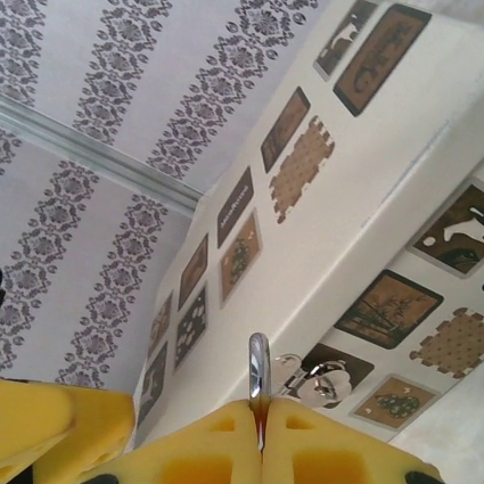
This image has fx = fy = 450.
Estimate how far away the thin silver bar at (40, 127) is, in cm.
73.9
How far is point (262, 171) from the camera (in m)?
0.231
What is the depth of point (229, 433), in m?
0.076
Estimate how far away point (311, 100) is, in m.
0.208
